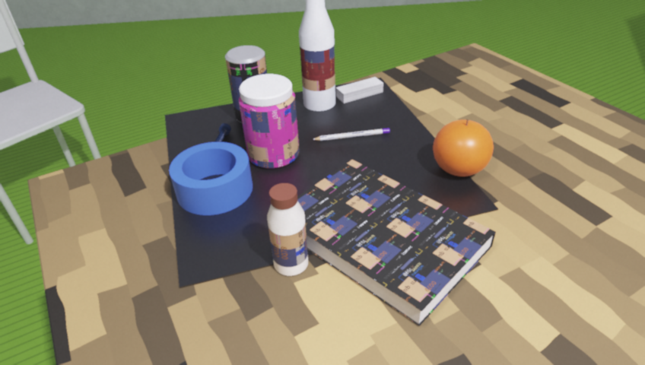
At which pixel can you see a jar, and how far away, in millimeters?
(269, 120), 691 millimeters

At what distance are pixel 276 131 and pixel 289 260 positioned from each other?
21.9cm

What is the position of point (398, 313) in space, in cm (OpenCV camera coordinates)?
(8.4, 14.5, 53.5)

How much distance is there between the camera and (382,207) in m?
0.63

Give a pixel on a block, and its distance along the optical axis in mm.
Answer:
[359, 90], 903 mm

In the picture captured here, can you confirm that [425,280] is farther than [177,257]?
No

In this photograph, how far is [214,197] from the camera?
2.143 ft

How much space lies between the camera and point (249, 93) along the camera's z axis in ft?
2.24

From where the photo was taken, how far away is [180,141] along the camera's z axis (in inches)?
32.26

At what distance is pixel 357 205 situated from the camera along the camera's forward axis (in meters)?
0.64

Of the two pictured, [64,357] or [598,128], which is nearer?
[64,357]

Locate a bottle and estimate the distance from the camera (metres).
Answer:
(287, 230), 0.534 metres

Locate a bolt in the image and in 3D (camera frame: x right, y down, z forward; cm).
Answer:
[223,131], at (-16.7, -8.5, 81.4)

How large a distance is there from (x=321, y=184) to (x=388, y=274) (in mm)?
182

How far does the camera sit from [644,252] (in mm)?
592

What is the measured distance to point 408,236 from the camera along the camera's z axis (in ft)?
1.93

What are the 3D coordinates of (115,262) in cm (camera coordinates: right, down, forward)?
(-26.2, 10.1, 61.0)

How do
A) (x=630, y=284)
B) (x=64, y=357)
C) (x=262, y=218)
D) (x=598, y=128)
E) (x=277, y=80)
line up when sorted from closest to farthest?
1. (x=64, y=357)
2. (x=630, y=284)
3. (x=262, y=218)
4. (x=277, y=80)
5. (x=598, y=128)

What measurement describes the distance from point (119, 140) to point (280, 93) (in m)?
2.17

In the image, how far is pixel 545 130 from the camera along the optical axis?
0.81 meters

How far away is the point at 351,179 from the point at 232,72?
284 millimetres
